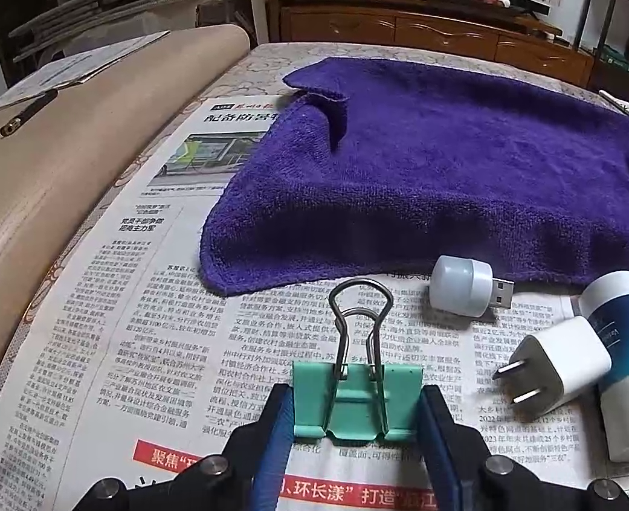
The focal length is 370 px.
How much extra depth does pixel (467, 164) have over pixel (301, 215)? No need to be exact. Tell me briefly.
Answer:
71 mm, approximately.
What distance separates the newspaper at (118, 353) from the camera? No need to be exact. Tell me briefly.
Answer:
140 mm, roughly.
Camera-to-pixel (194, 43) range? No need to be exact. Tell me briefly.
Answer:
368 mm from the camera.
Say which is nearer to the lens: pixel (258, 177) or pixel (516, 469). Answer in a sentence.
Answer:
It's pixel (516, 469).
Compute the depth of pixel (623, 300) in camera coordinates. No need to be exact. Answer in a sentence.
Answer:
Its depth is about 110 mm.
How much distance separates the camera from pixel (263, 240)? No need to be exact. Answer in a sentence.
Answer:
It's roughly 158 mm from the lens.
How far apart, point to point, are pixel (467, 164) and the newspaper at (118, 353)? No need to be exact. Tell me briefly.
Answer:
224 mm or so.
